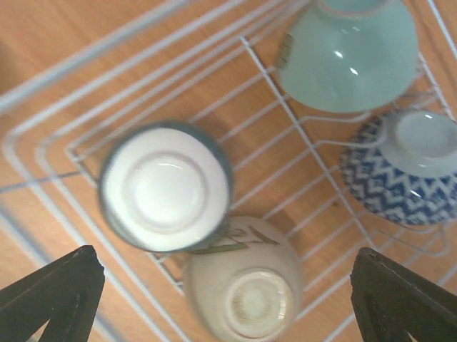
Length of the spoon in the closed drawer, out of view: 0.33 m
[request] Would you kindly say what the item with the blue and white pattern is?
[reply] It appears to be an upside-down bowl.
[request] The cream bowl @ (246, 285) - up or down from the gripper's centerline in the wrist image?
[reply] Down
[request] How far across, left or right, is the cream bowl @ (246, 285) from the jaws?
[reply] 1.4 cm right
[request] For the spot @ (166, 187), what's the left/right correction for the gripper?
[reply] 4.4 cm left
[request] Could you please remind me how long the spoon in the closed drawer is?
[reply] The spoon in the closed drawer is 0.33 m long.
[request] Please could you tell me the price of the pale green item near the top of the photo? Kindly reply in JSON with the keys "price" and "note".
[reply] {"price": null, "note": "I'm sorry, but the price can't be told from the photo."}
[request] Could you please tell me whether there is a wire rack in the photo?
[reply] Yes, there is.
